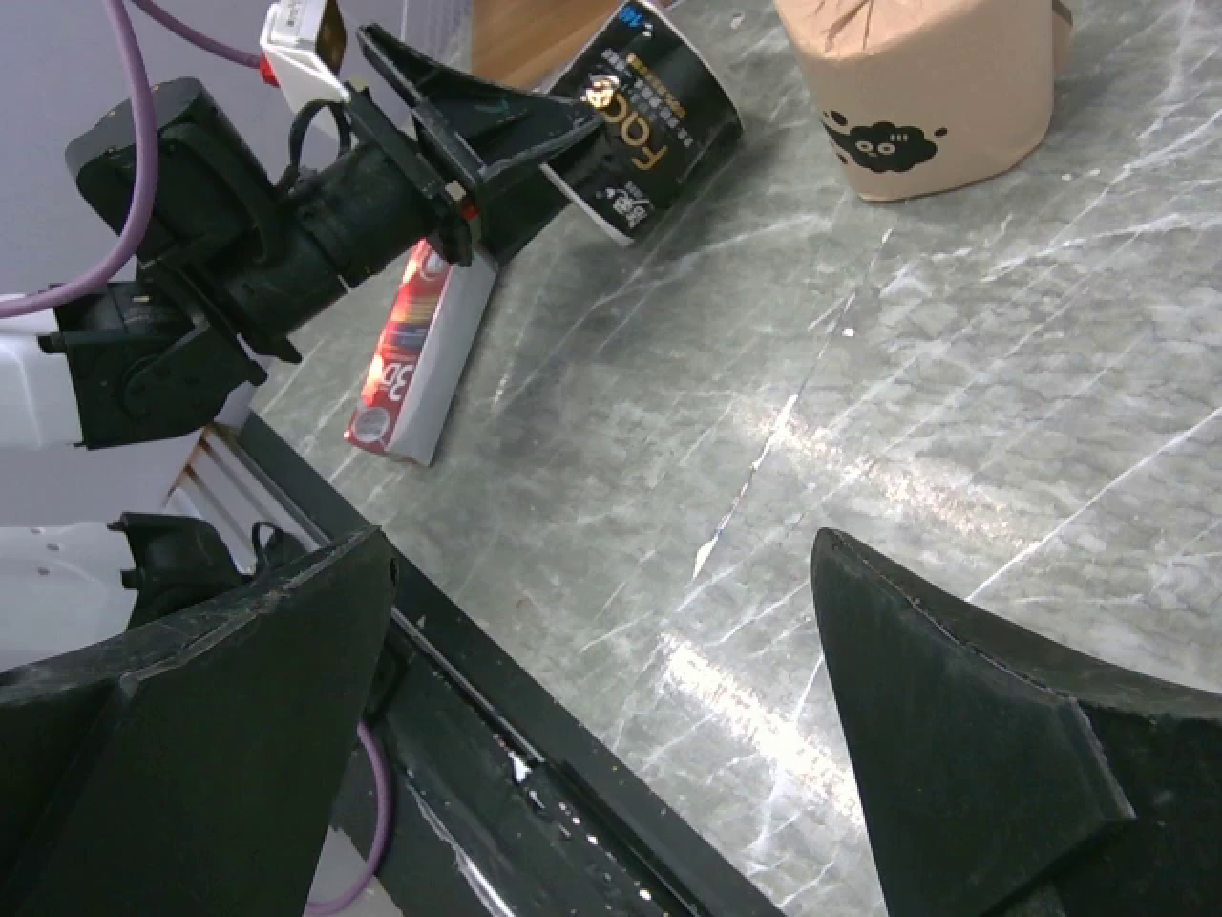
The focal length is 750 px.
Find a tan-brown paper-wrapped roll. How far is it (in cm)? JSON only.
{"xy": [930, 90], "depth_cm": 31.9}
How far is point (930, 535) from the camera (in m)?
0.34
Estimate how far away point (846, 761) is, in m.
0.33
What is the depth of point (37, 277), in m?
0.59
